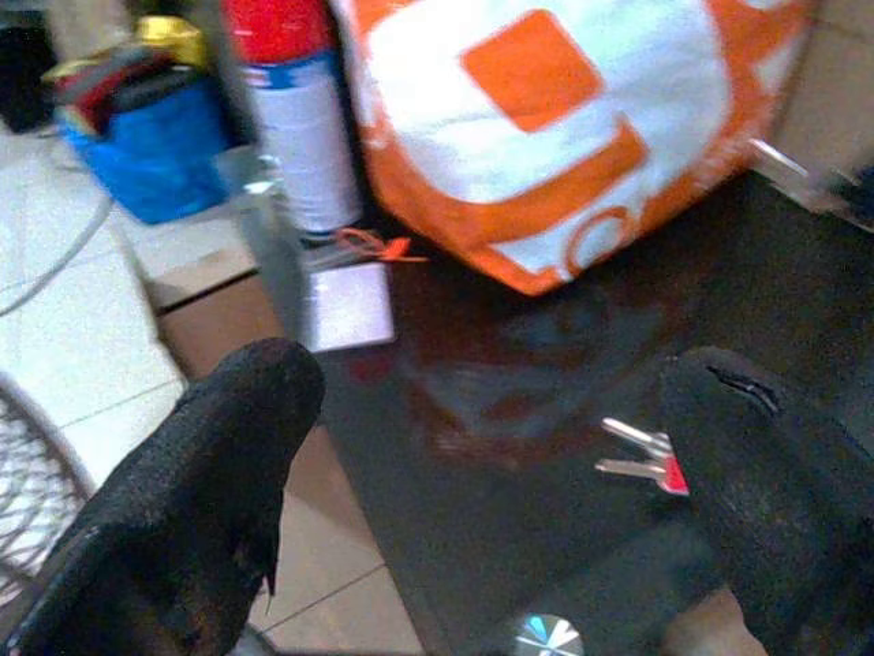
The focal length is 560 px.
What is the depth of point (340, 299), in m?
0.398
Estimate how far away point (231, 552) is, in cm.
6.9
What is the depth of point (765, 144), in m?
0.438
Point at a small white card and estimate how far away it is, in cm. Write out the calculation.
Pixel: (350, 304)
Opposite edges: (310, 312), (390, 301)
Apparent size = √((390 - 310)² + (312 - 301)²) = 81 px
Real size ≈ 5.7 cm
Distance from the camera = focal length · real size / apparent size = 560 · 5.7 / 81 = 39.4 cm
